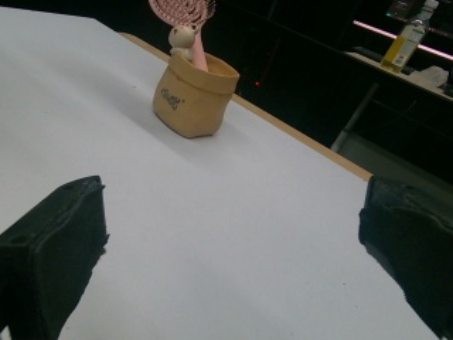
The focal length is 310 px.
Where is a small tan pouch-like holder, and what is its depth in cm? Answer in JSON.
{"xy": [194, 91], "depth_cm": 31.1}
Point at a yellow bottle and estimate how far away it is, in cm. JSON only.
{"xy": [405, 46], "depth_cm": 110.8}
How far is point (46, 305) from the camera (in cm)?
6.2
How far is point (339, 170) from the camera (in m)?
0.41
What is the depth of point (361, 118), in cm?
157.5
